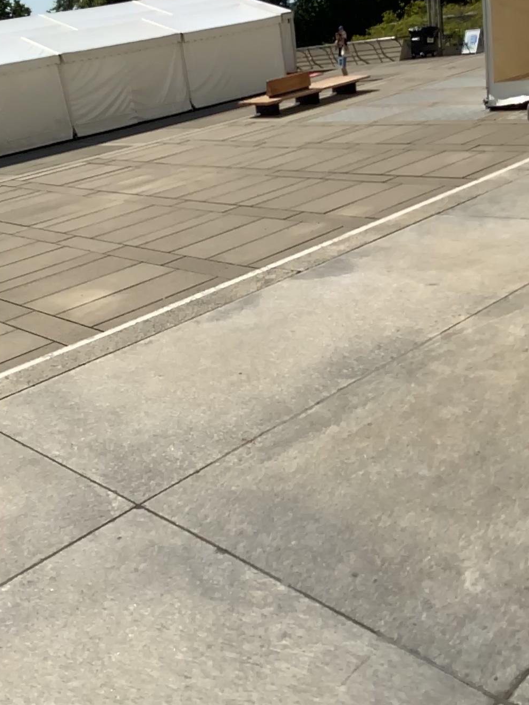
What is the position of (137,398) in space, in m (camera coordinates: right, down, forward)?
(-0.52, 0.19, 3.43)

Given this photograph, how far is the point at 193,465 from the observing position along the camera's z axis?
114 inches

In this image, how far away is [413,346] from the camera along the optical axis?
11.6 feet

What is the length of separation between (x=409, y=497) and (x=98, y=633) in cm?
99

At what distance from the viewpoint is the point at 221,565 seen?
239 cm

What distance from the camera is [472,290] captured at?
4116 millimetres

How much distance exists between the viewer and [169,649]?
2.10 meters

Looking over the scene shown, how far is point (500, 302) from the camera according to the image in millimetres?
3879

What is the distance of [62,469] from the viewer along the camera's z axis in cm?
309

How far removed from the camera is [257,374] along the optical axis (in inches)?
139

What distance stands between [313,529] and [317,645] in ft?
1.58

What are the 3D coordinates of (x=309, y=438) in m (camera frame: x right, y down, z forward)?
(0.16, 0.30, 2.95)

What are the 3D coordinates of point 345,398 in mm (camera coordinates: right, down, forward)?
(311, 176, 3212)

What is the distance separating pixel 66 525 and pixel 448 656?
130cm

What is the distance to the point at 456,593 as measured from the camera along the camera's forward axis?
2117mm
